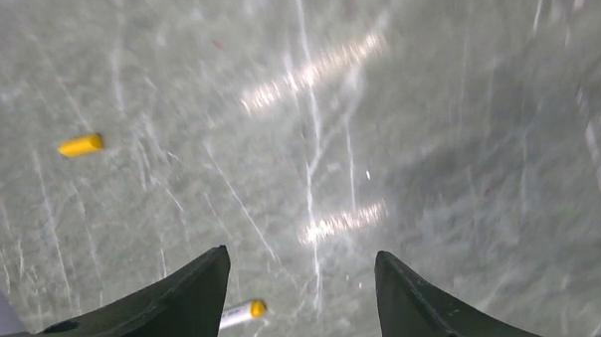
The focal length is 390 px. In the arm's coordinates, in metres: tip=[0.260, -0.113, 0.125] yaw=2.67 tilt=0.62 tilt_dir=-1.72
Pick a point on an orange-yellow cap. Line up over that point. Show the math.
Orange-yellow cap: pixel (80, 146)
Where the gripper would land: (348, 188)
Gap right in the picture ≈ -0.203 m
Gap up in the picture ≈ 0.021 m
Picture right, in the arm's axes = (cos(yaw), sin(yaw)) = (cos(2.67), sin(2.67)) = (-0.891, 0.454)
Picture up, in the arm's axes = (-sin(yaw), cos(yaw)) = (-0.454, -0.891)
Move = gap right · picture right + gap up · picture up = -0.203 · (-0.891, 0.454) + 0.021 · (-0.454, -0.891) = (0.171, -0.111) m
Target = tip + move = (0.260, -0.113) + (0.171, -0.111) = (0.431, -0.224) m
Length of the move = √(0.171² + (-0.111)²) = 0.204 m
Lined up already (within 0.02 m)? 0.204 ≥ 0.02, so no
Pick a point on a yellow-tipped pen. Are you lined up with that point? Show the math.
Yellow-tipped pen: pixel (243, 314)
Where the gripper would land: (348, 188)
Gap right in the picture ≈ -0.078 m
Gap up in the picture ≈ -0.105 m
Picture right, in the arm's axes = (cos(yaw), sin(yaw)) = (cos(2.67), sin(2.67)) = (-0.891, 0.454)
Picture up, in the arm's axes = (-sin(yaw), cos(yaw)) = (-0.454, -0.891)
Move = gap right · picture right + gap up · picture up = -0.078 · (-0.891, 0.454) + (-0.105) · (-0.454, -0.891) = (0.117, 0.058) m
Target = tip + move = (0.260, -0.113) + (0.117, 0.058) = (0.377, -0.055) m
Length of the move = √(0.117² + 0.058²) = 0.131 m
Lined up (within 0.02 m)? 0.131 ≥ 0.02, so no
